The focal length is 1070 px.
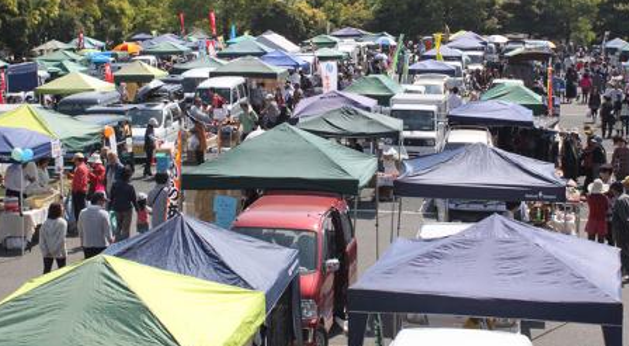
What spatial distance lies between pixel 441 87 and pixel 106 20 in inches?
1938

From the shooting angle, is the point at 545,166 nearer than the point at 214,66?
Yes

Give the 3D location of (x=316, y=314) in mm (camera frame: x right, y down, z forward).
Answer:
(24, 1571, 11895)

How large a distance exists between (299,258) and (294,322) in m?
1.84

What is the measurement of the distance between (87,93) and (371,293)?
77.5ft

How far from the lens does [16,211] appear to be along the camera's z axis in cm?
1812

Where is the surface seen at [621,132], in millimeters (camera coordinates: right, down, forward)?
(9375, -1223, 32527)

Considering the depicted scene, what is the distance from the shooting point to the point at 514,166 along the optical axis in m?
14.8

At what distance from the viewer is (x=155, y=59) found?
171ft

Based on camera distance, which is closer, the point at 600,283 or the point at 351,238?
the point at 600,283

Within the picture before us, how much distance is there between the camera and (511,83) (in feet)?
92.4

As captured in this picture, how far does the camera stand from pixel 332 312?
13.1 m

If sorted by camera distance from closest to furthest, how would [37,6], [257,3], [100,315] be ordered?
[100,315] < [37,6] < [257,3]

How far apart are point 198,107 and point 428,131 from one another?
7.79 meters

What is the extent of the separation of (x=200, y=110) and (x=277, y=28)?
4729cm

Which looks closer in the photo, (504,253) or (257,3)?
(504,253)

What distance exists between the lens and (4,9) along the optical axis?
59937 millimetres

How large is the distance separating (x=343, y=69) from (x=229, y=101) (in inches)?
597

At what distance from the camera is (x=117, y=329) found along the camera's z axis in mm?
7518

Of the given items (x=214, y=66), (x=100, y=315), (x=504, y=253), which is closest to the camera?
(x=100, y=315)

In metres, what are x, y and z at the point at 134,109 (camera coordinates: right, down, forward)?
(-4.91, -1.74, 29.19)

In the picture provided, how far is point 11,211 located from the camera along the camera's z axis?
18.1 m

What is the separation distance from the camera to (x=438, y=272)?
930 centimetres
